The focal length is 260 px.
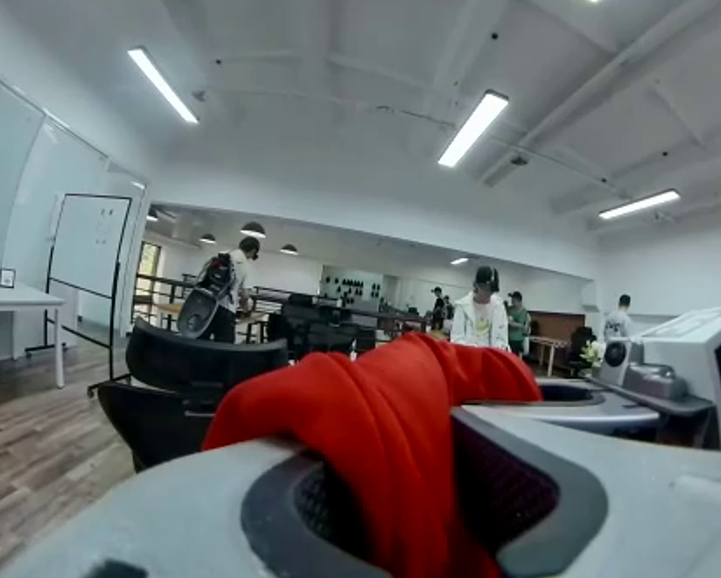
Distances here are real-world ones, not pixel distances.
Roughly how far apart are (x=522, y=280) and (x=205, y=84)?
7.489m

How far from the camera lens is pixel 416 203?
4.213m

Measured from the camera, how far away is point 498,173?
386.6 centimetres

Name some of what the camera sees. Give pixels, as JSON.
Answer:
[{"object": "red cloth", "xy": [402, 486]}]

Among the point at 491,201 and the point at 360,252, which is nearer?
the point at 491,201

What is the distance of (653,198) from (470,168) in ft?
9.938

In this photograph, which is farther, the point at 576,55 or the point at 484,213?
the point at 484,213

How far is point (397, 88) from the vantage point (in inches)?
115.91

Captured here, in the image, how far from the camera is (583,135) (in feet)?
7.764

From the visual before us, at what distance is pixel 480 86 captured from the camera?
242.2 centimetres

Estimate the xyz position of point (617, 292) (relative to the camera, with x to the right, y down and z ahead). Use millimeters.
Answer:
(5205, 113, 3824)

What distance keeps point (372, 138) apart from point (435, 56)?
6.615 ft

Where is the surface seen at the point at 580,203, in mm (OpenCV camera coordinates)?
(3990, -1614, 3648)

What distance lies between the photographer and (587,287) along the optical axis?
4.486m

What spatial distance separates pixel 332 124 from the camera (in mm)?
4063

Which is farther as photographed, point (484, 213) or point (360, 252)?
point (360, 252)

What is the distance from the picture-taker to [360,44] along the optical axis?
237.2cm

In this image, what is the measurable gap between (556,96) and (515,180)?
2.038 meters
